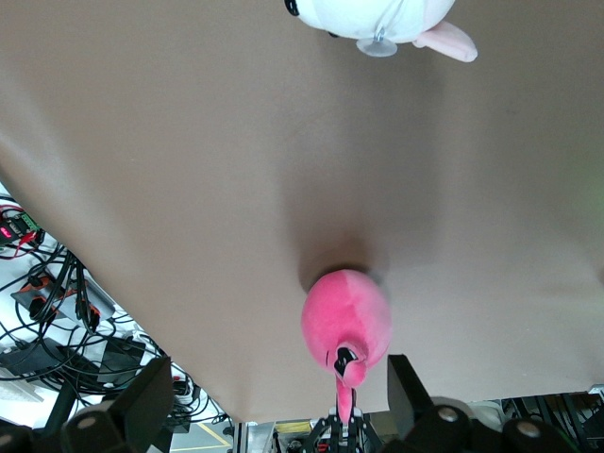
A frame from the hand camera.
measured depth of the puppy plush at (377, 19) (cm): 22.1
dist the toy at (346, 322) to the puppy plush at (377, 19) (cm): 40.0
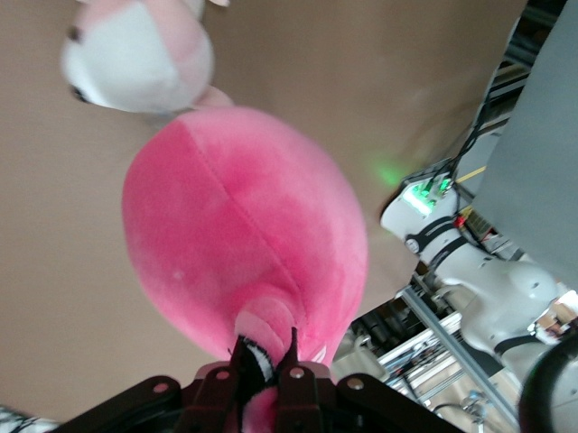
measured depth of the spot at (221, 311) (cm): 15.8
dist the toy at (243, 216) to the spot at (268, 271) (cm): 2.8
